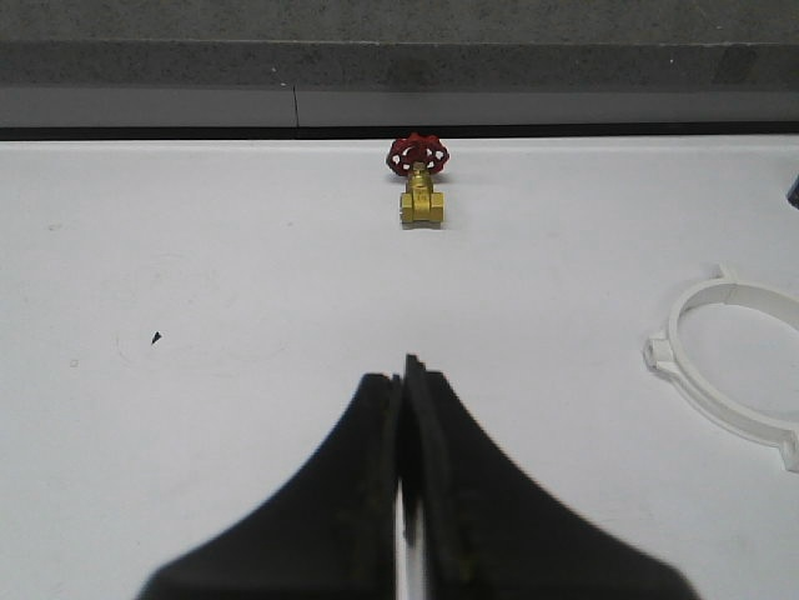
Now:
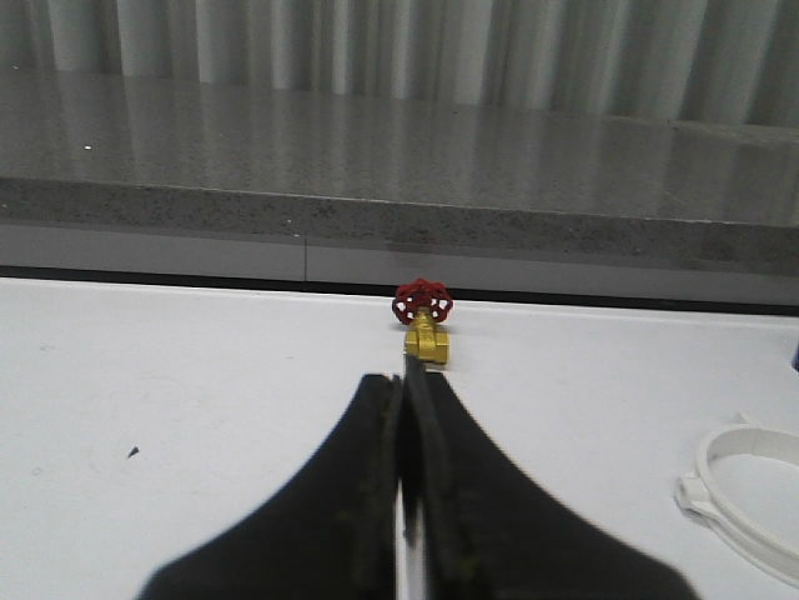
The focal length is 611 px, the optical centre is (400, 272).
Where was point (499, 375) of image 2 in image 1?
[493, 231]
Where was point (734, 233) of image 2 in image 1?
[754, 54]
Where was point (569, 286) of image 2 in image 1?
[572, 117]
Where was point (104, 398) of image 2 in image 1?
[121, 280]
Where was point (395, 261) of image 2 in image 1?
[389, 103]
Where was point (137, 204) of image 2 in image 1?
[110, 60]
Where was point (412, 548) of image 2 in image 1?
on the gripper
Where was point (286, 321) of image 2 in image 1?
[283, 179]
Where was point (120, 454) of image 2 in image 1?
[144, 340]
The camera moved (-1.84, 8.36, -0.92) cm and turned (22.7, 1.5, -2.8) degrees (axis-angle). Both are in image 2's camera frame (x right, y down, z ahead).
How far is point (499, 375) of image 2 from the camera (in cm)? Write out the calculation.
Match in image 1: (493, 231)
Lens distortion: small
Corrected for the turn = (493, 231) rotated by (-22.7, -1.5, 2.8) degrees = (477, 485)
Disparity in y = 485 - 375 = 110 px
Pixels from centre = 485 - 272 = 213 px
Depth = (focal length × move down - pixels from centre × move ahead) / disparity = (611 × 8.36 - 213 × (-0.92)) / 110 = (5107.96 - (-195.96)) / 110 = 5303.92 / 110 = 48.2 cm
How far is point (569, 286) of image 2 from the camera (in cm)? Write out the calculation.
Match in image 1: (572, 117)
Lens distortion: small
Corrected for the turn = (572, 117) rotated by (-22.7, -1.5, 2.8) degrees = (553, 371)
Disparity in y = 371 - 286 = 85 px
Pixels from centre = 371 - 272 = 99 px
Depth = (focal length × move down - pixels from centre × move ahead) / disparity = (611 × 8.36 - 99 × (-0.92)) / 85 = (5107.96 - (-91.08)) / 85 = 5199.04 / 85 = 61.2 cm
